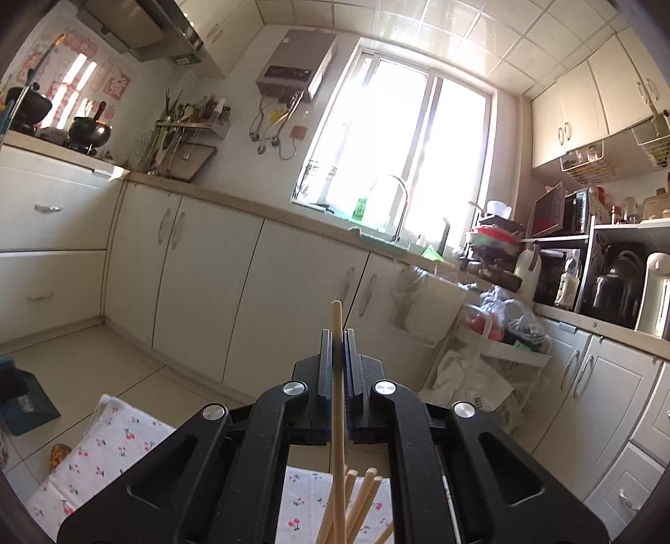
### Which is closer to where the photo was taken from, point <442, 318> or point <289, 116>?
Point <442, 318>.

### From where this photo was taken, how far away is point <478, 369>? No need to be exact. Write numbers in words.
Six hundred forty-two millimetres.

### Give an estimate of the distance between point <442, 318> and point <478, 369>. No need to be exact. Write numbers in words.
Two hundred millimetres.

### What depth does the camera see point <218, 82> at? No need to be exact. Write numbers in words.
One thousand three hundred nine millimetres.

